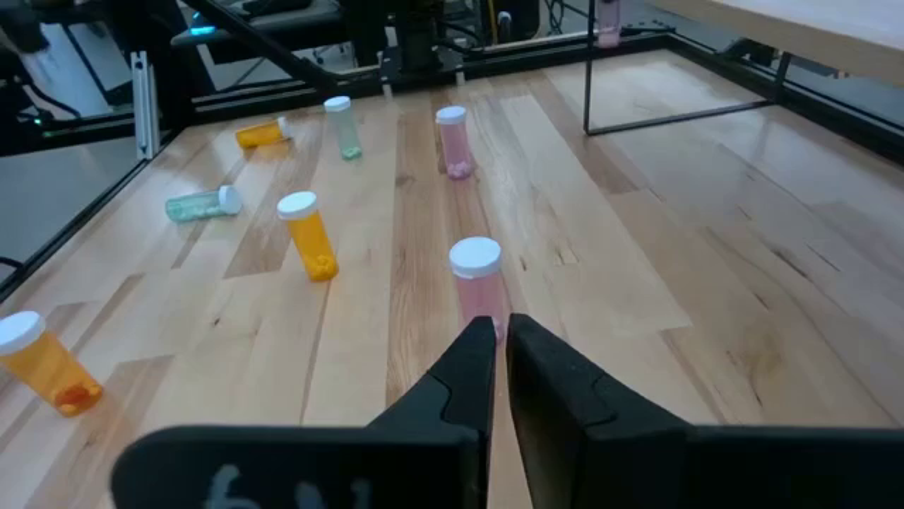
depth to the pink bottle located at (x=449, y=115) ... 39 cm.
depth to the small orange bottle located at (x=36, y=358) ... 24 cm.
depth to the white cap located at (x=475, y=253) ... 23 cm.
gripper-frame vertical shift to the pink bottle located at (x=449, y=115) ... 3 cm up.
the small orange bottle located at (x=36, y=358) horizontal side vs hand ... Left.
the pink bottle located at (x=449, y=115) lateral offset from jaws ... 2 cm to the left.
